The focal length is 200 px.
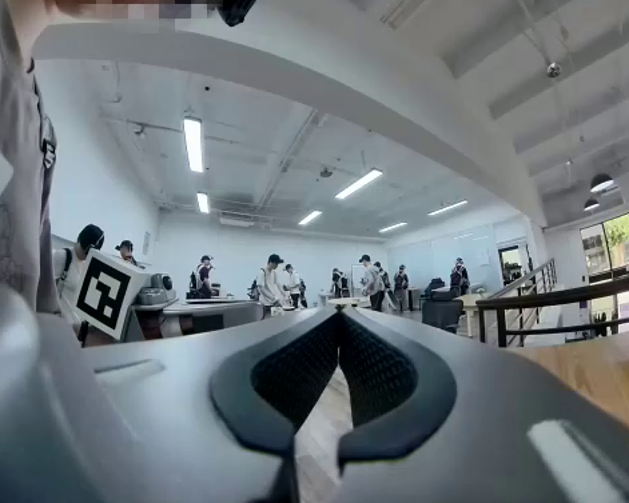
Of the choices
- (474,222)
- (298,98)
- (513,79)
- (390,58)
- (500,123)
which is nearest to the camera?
(298,98)

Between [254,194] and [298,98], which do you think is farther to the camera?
[254,194]

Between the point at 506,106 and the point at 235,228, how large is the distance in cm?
721.9

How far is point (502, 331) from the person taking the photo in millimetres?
1044

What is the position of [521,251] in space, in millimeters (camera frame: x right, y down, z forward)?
(5818, 289, 4053)

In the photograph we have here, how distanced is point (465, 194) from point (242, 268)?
7.259 m

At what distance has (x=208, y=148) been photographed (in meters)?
3.239

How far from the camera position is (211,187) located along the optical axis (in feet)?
15.564

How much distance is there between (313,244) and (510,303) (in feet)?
19.834

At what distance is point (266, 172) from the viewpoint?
4172 mm

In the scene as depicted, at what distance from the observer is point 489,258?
454.0cm

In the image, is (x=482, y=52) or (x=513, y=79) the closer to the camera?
(x=482, y=52)

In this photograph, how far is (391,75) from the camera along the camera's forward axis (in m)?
0.978

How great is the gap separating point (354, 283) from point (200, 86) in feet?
19.921

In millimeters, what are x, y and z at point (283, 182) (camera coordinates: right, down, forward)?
(-799, -1710, 4848)

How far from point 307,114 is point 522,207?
14.155 ft

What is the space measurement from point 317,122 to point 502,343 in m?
3.303

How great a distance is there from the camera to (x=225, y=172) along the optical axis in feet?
13.535

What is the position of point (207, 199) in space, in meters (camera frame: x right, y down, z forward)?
(-2.328, -1.043, 4.077)

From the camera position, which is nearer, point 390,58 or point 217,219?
point 390,58

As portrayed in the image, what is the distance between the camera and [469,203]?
4.996 metres

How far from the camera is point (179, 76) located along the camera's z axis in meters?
1.712

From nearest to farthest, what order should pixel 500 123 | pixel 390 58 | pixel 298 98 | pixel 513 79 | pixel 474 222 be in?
pixel 298 98 < pixel 390 58 < pixel 513 79 < pixel 500 123 < pixel 474 222
